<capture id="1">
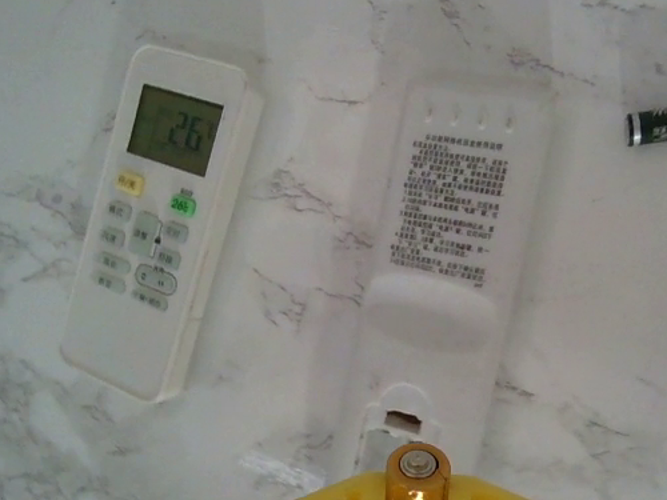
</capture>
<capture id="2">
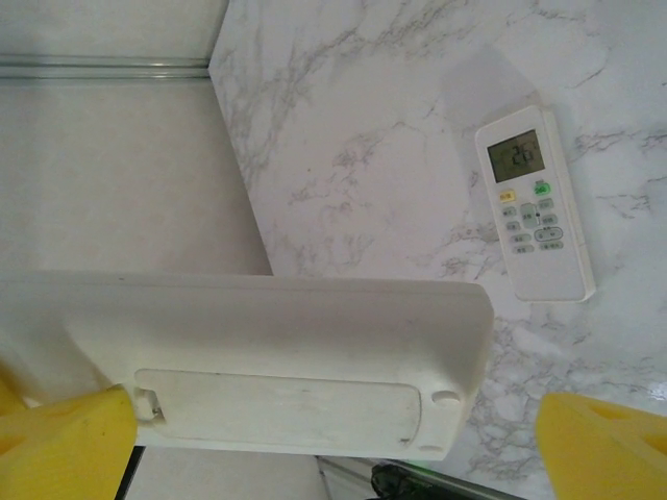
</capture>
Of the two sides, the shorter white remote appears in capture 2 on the right.
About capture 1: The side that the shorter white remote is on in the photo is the left.
